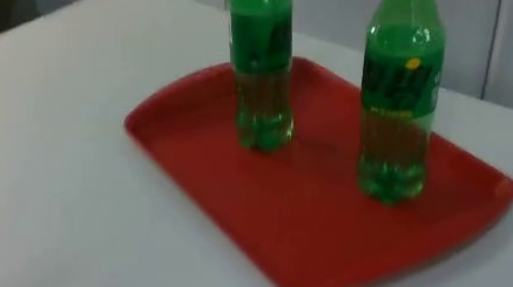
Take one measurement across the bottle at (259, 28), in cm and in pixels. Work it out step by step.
True size: about 5.7 cm
Edge pixels: (231, 28), (291, 28)
Apparent size = 291 - 231 = 60 px
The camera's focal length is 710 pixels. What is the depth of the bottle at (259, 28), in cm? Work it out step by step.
Distance = focal length * true size / apparent size = 710 * 5.7 / 60 = 67.5 cm
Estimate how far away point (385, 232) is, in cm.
63.7
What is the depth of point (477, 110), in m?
0.80
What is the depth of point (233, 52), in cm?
69.5
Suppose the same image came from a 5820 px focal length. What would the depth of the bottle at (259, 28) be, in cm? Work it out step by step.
Distance = focal length * true size / apparent size = 5820 * 5.7 / 60 = 552.9 cm
